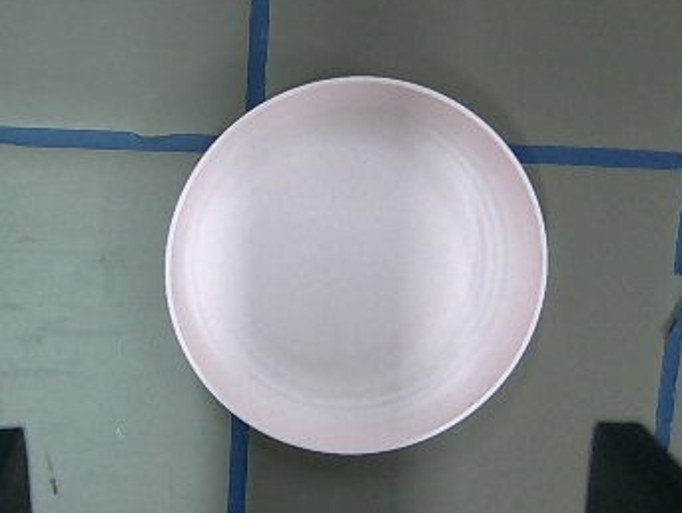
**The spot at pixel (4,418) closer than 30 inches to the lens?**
yes

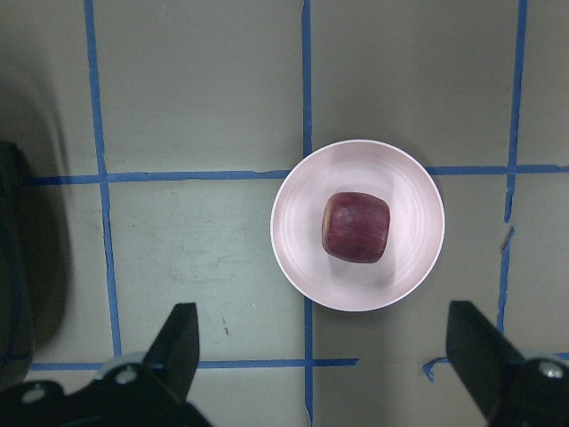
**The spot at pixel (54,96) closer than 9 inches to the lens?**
no

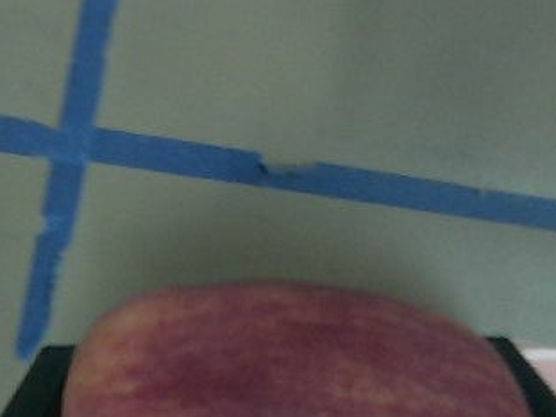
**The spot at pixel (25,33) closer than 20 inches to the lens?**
yes

